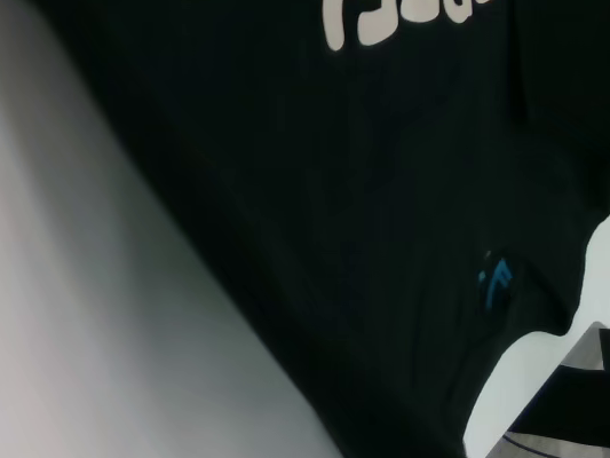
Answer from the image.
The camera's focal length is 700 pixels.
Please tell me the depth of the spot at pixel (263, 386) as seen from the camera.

It's about 0.229 m away.

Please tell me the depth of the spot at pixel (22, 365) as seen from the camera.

It's about 0.167 m away.

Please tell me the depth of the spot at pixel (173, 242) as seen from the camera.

It's about 0.203 m away.

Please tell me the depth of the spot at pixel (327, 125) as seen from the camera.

It's about 0.251 m away.

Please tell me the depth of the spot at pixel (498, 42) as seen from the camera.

It's about 0.379 m away.

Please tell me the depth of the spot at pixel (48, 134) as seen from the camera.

It's about 0.175 m away.

